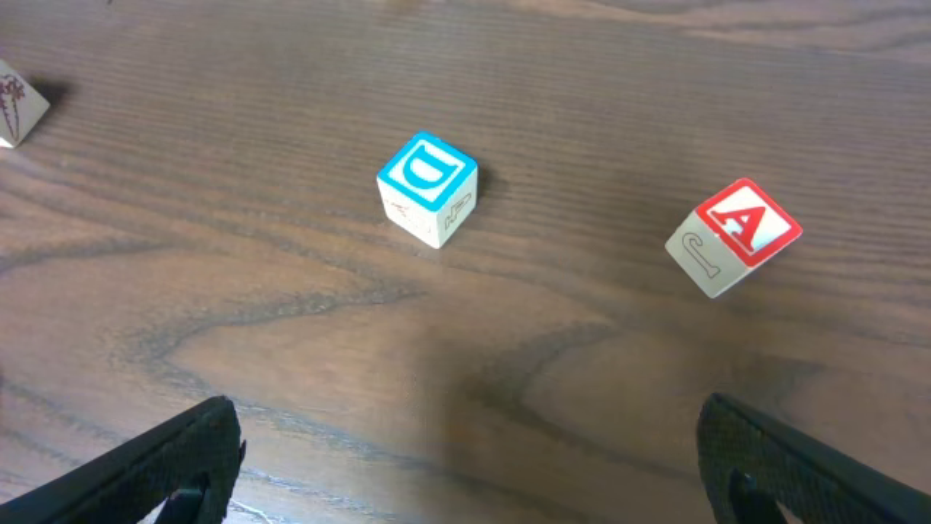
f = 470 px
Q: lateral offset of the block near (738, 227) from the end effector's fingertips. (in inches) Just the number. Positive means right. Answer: +4.0
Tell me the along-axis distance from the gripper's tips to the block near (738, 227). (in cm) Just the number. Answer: 9.1
